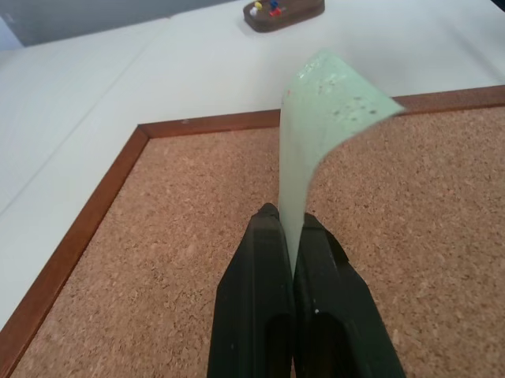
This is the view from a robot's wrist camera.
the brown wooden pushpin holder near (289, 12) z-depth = 34.6 centimeters
